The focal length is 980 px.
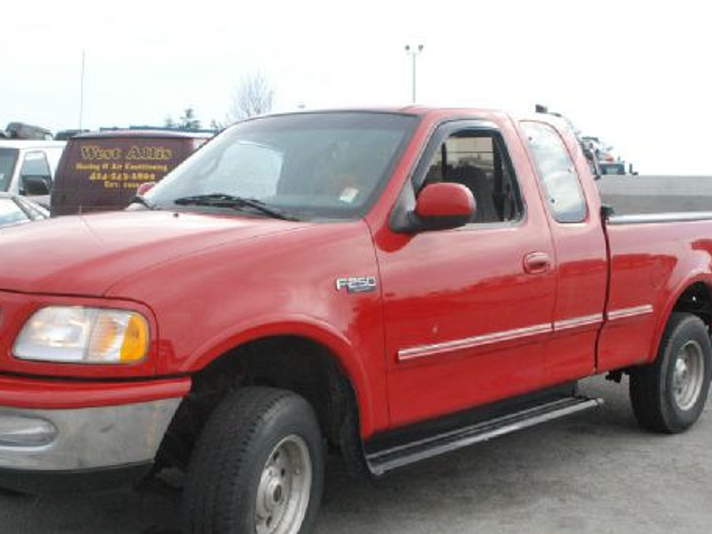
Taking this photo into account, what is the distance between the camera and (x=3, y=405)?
10.5ft

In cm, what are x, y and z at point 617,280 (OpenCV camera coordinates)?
(145, 7, 553)

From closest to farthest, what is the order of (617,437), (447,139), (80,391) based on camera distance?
(80,391)
(447,139)
(617,437)

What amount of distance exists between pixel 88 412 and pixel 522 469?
299cm

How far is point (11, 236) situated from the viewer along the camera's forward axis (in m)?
3.90

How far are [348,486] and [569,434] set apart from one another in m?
1.88

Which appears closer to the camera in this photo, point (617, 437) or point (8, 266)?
point (8, 266)

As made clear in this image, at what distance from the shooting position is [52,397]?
3.18 meters

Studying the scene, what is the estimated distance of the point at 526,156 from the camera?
205 inches

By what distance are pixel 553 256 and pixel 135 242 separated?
90.5 inches

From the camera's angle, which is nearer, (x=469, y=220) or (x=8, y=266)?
(x=8, y=266)

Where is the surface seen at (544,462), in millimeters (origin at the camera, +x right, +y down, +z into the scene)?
(1072, 1118, 5624)

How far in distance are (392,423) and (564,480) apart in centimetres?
151

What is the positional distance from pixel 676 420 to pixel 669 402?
0.19 meters

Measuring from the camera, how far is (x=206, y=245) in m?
3.64

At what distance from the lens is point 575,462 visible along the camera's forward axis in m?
5.65

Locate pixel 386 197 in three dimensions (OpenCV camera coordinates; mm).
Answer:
(132, -302, 4273)

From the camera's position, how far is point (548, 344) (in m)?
5.07

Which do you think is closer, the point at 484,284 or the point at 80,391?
the point at 80,391

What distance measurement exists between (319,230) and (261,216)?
1.22 feet

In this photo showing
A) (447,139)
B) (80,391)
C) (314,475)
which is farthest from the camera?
(447,139)

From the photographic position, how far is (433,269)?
433cm

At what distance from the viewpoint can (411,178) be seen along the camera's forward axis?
14.5ft
